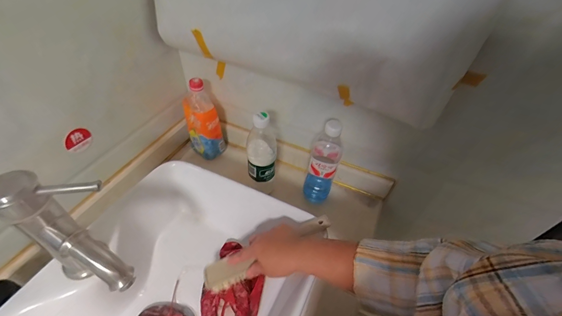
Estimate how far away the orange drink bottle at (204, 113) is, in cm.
67.3
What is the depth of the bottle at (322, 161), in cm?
59.7
